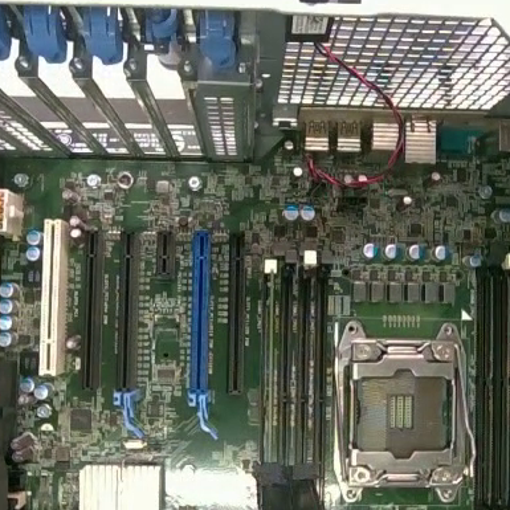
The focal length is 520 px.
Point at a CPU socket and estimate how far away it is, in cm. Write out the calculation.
Pixel: (403, 435)
Edges: (404, 339), (404, 486)
Size in pixels = 486 - 339 = 147 px
Physical size ~ 8.3 cm
Distance = focal length * physical size / size in pixels = 520 * 8.3 / 147 = 29.4 cm
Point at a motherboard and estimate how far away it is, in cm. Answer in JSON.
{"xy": [217, 322], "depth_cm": 30.1}
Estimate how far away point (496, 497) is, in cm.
29.7
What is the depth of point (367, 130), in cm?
29.2
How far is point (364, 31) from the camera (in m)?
0.194
